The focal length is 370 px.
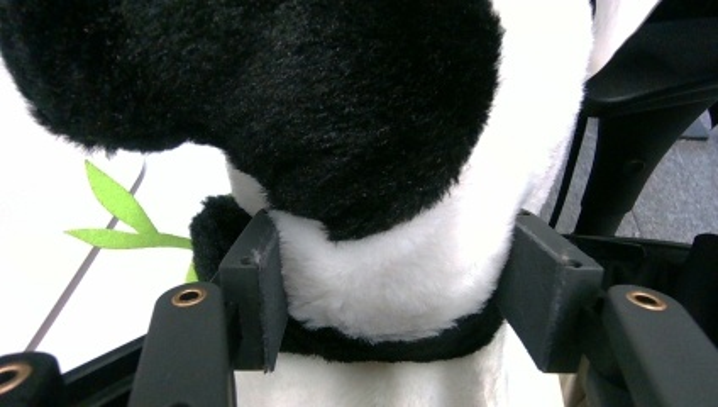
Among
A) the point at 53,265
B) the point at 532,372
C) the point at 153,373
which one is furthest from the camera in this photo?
the point at 53,265

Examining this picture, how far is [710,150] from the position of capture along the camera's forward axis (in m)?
1.089

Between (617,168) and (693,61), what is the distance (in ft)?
0.453

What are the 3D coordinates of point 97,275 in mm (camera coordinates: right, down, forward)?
(-193, 53, 269)

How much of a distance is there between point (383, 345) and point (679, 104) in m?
0.365

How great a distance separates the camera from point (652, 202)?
1008 mm

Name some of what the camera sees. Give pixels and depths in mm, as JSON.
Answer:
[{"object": "soft toy", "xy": [398, 280], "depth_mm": 84}]

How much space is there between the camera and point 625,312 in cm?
6.1

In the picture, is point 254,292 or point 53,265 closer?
point 254,292

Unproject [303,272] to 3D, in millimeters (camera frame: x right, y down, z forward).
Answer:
(-13, 16, 87)

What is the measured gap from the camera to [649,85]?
0.973ft

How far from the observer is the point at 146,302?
0.255m

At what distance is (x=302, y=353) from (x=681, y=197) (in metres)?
1.285

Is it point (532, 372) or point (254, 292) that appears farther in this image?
point (532, 372)

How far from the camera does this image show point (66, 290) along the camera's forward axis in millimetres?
258

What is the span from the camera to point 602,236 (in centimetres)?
47.4

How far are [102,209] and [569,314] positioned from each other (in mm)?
313

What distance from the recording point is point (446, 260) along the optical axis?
8.2 cm
